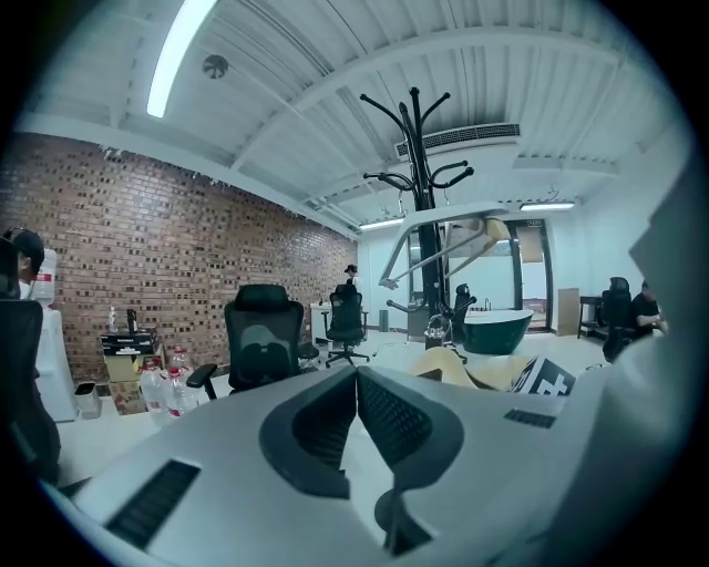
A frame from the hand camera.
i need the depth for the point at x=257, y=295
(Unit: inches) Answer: About 48.1 inches.
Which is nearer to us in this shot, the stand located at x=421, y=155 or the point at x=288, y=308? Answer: The stand located at x=421, y=155 is in front.
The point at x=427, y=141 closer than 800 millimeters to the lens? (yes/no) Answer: No.
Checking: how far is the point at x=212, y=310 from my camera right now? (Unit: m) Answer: The camera is 2.180 meters from the point at x=212, y=310.
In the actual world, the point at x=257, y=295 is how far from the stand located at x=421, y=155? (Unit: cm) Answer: Looks like 136.8 centimeters.
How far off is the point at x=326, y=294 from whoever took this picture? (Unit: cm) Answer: I'd say 481.9 centimeters.
